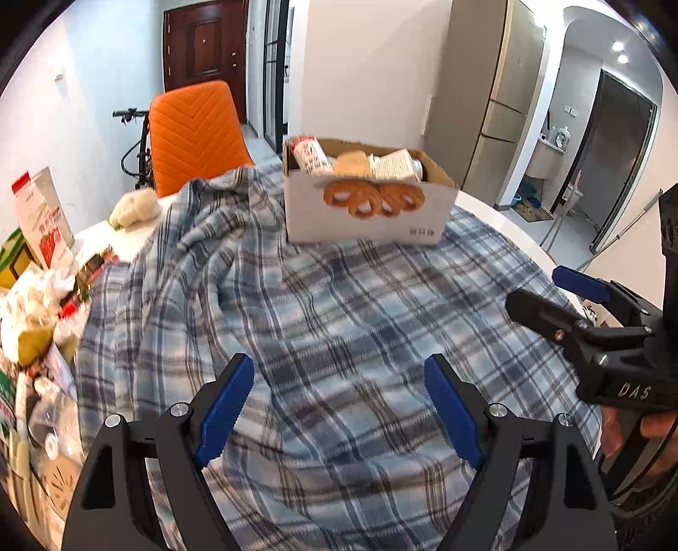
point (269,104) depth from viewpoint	2.29 m.
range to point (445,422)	0.08 m.
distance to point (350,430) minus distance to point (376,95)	-1.13 m.
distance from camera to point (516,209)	2.12 m.
